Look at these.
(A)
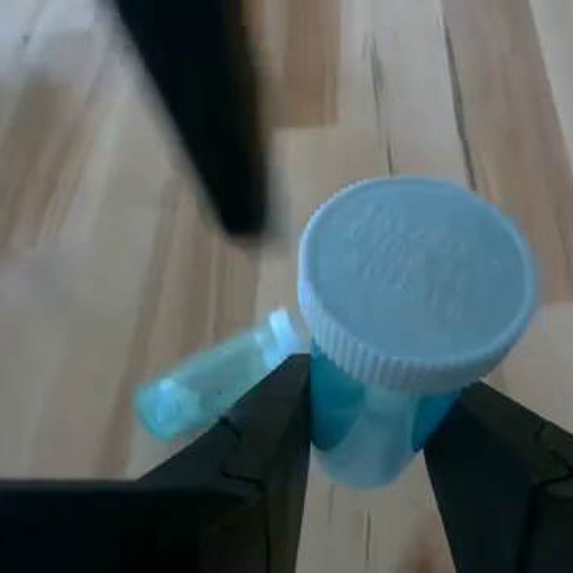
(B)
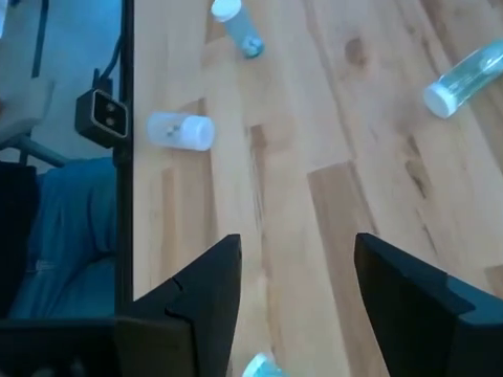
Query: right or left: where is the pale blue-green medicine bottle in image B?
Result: right
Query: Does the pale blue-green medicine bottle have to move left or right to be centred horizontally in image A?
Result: left
